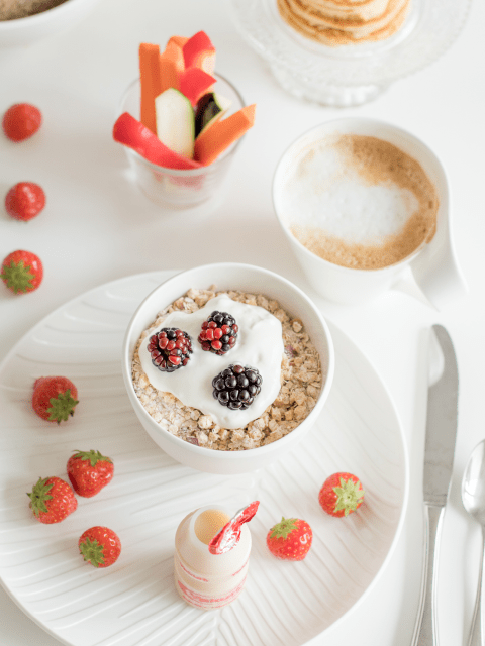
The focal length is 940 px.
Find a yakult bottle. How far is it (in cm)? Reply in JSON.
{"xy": [212, 555], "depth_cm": 48.8}
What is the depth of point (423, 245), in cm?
57.6
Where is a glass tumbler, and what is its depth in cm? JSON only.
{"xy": [176, 179], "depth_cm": 59.9}
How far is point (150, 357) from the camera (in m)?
0.521
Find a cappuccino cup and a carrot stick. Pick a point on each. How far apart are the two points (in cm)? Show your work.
Cappuccino cup: at (368, 212), depth: about 60.1 cm
Carrot stick: at (149, 83), depth: about 59.1 cm
Offset in the image plane: about 16.0 cm
Depth offset = 60.1 - 59.1 = 1.0 cm
Distance = sqrt(offset in the image plane^2 + depth offset^2) = sqrt(16.0^2 + 1.0^2) = 16.0 cm
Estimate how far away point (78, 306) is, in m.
0.582
